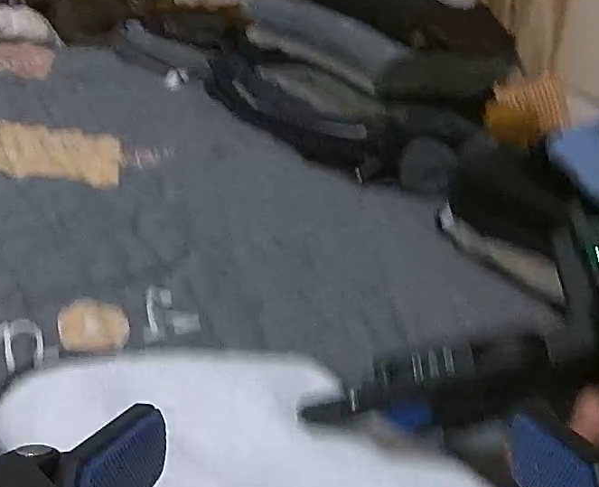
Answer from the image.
Tell me the distance from the viewpoint to pixel [486, 164]. Reply in plain English. Answer: Pixel [486, 164] sits about 65.7 cm away.
how far behind pixel [588, 403], depth-wise, is pixel [194, 25]? Reply in plain English. Answer: It's 98.7 cm farther away.
camera to pixel [528, 163] distance pls
Reply in plain English. Answer: Its depth is about 63.8 cm.
farther from camera: pixel [291, 70] or pixel [502, 304]? Reply in plain English. Answer: Pixel [291, 70] is more distant.
Estimate the true distance between pixel [528, 163] and pixel [116, 317]. Reply in plain English. Answer: It's about 41.3 cm.
Range to pixel [116, 317]? Reply in plain English. Answer: 51.3 cm or so.
